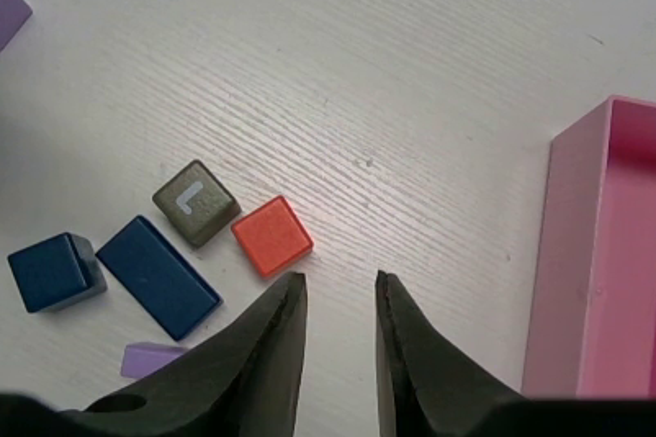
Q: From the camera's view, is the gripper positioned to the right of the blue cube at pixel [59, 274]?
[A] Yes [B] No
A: A
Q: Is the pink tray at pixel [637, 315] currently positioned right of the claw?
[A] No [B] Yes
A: B
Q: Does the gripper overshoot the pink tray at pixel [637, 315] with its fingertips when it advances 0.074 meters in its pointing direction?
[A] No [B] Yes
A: A
